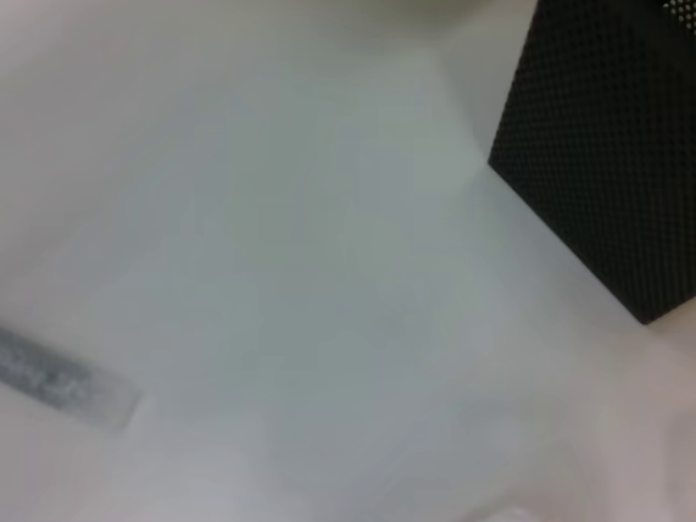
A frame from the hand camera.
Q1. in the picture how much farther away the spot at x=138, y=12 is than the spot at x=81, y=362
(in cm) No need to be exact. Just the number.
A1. 4

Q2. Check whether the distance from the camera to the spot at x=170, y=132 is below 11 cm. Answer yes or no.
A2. No

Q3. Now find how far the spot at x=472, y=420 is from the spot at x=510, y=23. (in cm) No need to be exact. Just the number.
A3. 14

